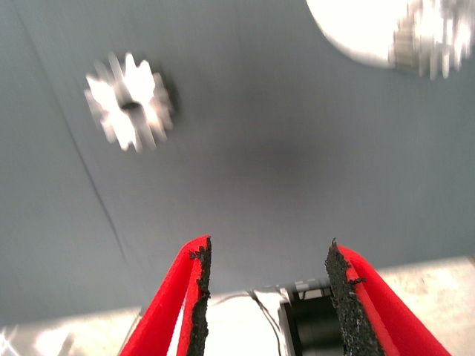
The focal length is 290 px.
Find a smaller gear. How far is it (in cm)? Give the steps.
Position in the image: (128, 96)
Edge pixels: (110, 54), (144, 140)
Span in pixels = sqrt((144 - 110)^2 + (140 - 54)^2) = 92 px
True span: about 6.1 cm
Depth = focal length * true span / span in pixels = 290 * 6.1 / 92 = 19.2 cm
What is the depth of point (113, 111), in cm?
19.7
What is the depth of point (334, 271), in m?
0.091
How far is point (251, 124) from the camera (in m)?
0.221
